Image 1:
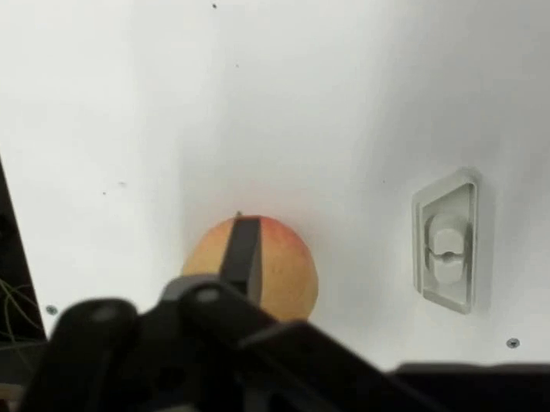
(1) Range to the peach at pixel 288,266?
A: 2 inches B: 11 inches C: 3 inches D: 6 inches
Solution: B
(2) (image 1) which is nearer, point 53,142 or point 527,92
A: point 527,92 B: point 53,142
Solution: A
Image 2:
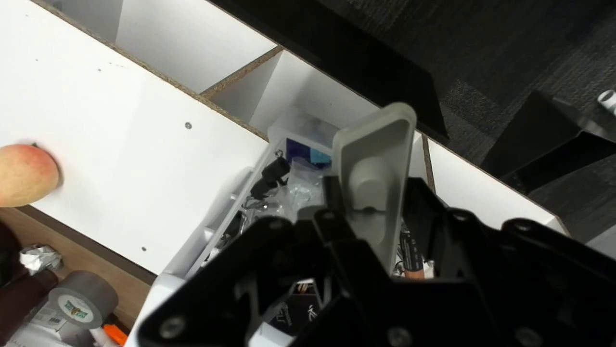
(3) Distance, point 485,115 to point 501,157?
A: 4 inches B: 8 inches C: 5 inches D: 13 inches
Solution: C
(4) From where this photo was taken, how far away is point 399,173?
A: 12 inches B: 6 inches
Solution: B
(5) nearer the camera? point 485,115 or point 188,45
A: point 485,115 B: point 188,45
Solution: B
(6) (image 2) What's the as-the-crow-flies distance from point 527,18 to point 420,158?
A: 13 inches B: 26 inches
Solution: B
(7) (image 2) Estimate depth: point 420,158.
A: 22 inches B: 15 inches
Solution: A
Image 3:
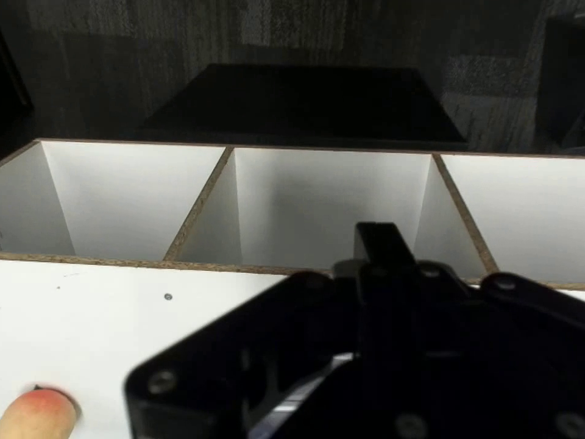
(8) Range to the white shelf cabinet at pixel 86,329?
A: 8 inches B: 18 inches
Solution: B
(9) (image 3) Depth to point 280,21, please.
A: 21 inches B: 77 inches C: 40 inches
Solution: C
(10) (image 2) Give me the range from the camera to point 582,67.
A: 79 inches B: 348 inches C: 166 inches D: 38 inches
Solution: D
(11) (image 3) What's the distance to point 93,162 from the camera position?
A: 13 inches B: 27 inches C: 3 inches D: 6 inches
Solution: B
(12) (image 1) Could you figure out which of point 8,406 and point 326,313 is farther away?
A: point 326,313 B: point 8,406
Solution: B
